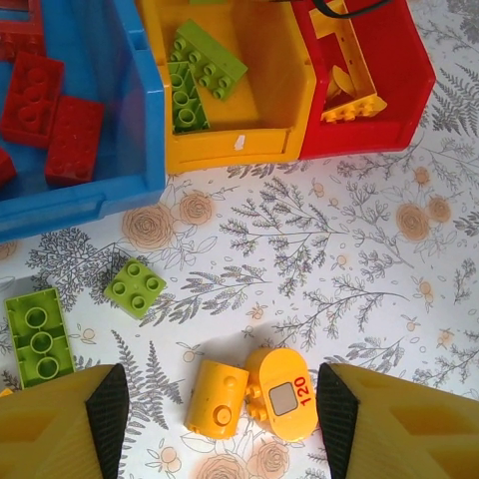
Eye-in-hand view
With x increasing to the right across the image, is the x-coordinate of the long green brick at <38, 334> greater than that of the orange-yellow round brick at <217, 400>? no
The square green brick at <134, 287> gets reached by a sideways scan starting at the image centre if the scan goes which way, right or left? left
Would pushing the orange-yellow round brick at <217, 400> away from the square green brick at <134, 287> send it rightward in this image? yes
